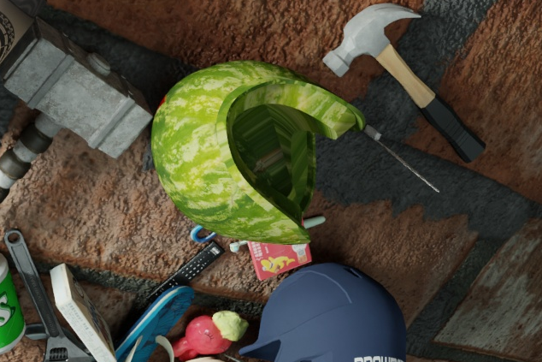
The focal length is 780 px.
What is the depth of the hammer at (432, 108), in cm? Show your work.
Edges: (331, 50), (483, 152)
Real span across the line of sight ≈ 26.3 cm
Span in the image = √((483 - 331)² + (152 - 50)²) = 183 px
Distance from the camera = focal length · real span / span in the image = 780 · 26.3 / 183 = 112.1 cm
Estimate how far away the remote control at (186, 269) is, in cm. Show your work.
Edges: (148, 305), (219, 244)
Real span across the line of sight ≈ 14.2 cm
Span in the image = √((219 - 148)² + (305 - 244)²) = 94 px
Distance from the camera = focal length · real span / span in the image = 780 · 14.2 / 94 = 117.8 cm
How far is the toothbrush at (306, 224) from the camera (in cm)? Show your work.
Edges: (229, 249), (325, 218)
Real span across the line of sight ≈ 15.5 cm
Span in the image = √((325 - 229)² + (249 - 218)²) = 101 px
Distance from the camera = focal length · real span / span in the image = 780 · 15.5 / 101 = 119.7 cm
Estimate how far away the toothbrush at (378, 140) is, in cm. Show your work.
Edges: (365, 126), (440, 190)
Real span across the line of sight ≈ 13.6 cm
Span in the image = √((440 - 365)² + (190 - 126)²) = 99 px
Distance from the camera = focal length · real span / span in the image = 780 · 13.6 / 99 = 107.2 cm
